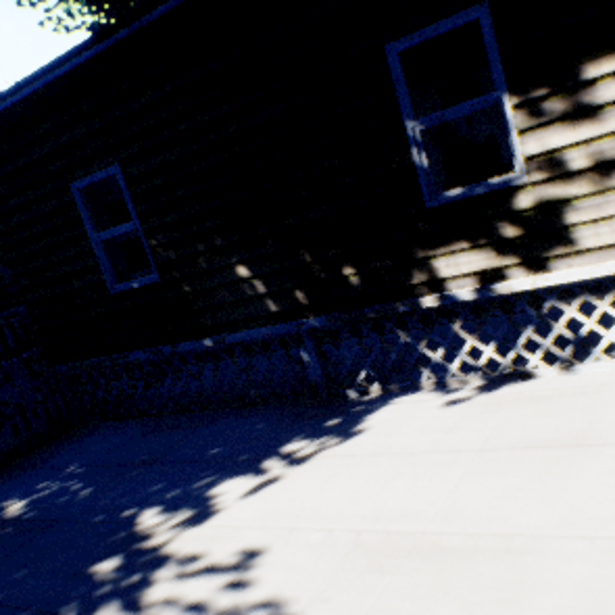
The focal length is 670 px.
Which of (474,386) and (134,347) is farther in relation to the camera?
(134,347)

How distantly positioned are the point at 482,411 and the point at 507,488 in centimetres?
163

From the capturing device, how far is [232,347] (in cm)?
889

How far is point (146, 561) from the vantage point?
5369mm

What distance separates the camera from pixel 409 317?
737 cm

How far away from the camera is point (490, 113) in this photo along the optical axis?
16.0m

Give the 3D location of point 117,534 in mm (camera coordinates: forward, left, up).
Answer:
(6104, 1752, -2129)

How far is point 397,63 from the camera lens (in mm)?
6553

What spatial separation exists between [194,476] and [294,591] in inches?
116

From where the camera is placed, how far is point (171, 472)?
24.1 feet

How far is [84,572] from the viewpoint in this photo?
5538 mm

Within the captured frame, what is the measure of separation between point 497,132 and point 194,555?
13.5 m

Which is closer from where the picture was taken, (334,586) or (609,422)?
(334,586)

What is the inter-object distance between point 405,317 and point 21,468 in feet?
19.7

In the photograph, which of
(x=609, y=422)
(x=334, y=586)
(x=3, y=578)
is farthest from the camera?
(x=3, y=578)

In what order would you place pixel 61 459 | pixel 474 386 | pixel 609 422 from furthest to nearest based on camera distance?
pixel 61 459, pixel 474 386, pixel 609 422

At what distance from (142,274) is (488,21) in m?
8.48

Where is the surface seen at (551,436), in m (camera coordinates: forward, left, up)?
(5.34, -2.00, -1.07)

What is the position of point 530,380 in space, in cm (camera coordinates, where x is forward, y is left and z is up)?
(673, -229, -77)

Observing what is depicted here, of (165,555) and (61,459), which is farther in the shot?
(61,459)

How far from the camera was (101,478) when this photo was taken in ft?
26.0

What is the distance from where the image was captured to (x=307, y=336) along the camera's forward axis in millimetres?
8066

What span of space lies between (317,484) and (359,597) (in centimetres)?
186
